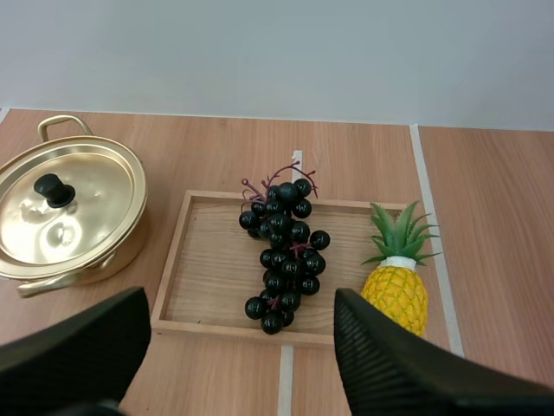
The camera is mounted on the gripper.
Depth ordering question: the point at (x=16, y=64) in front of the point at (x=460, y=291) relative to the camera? No.
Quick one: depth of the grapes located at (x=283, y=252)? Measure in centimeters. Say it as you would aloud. Thirty-four centimetres.
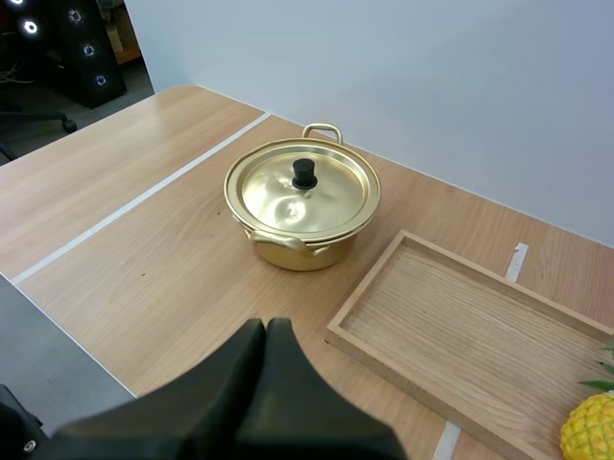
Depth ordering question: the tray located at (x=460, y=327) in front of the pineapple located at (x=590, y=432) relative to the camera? No.
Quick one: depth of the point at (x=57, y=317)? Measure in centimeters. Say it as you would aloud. Thirty-seven centimetres.
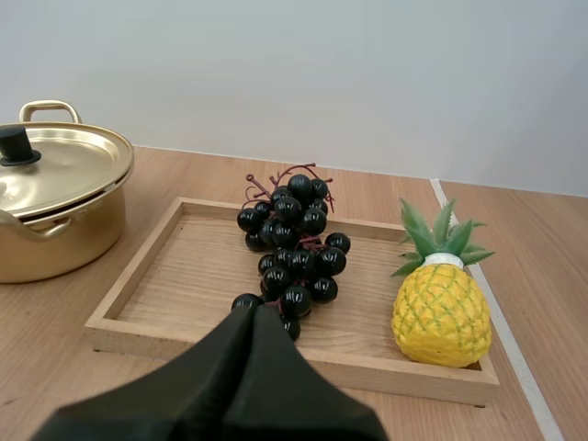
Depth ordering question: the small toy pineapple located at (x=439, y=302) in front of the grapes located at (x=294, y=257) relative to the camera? Yes.
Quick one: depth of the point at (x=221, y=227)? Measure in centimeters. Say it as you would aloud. Thirty-four centimetres.
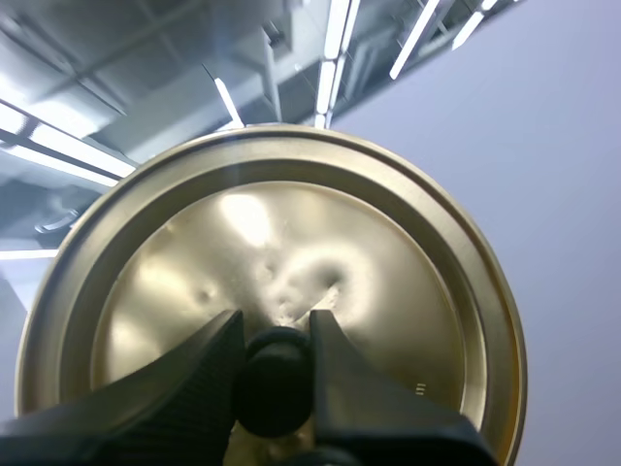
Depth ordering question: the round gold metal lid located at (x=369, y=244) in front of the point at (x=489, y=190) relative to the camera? Yes.
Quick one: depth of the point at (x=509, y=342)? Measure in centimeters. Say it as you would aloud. Fourteen centimetres.
